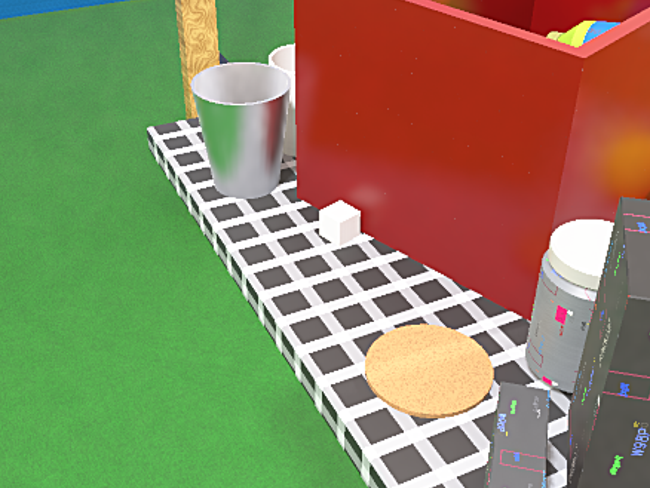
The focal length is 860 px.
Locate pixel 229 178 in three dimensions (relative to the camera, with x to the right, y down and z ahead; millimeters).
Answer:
(-88, -60, 794)

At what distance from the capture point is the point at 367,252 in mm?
740

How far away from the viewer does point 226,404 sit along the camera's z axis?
6.185 feet

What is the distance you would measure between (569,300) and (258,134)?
0.326 m

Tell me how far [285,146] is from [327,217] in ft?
0.508

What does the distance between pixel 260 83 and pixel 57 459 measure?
3.989ft

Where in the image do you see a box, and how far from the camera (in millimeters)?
(637, 364), 433 millimeters

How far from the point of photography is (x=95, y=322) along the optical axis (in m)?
2.102

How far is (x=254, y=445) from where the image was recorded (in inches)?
70.49

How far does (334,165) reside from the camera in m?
0.752

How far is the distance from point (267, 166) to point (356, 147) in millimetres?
106

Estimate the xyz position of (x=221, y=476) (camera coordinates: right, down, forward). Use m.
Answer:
(-0.206, 0.465, 1.725)

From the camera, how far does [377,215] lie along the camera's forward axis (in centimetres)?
74.0

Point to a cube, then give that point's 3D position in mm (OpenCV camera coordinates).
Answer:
(339, 223), at (12, -18, 733)

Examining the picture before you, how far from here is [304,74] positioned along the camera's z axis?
2.389 feet

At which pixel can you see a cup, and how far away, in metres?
(244, 128), 0.752 metres

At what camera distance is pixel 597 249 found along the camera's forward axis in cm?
56.0
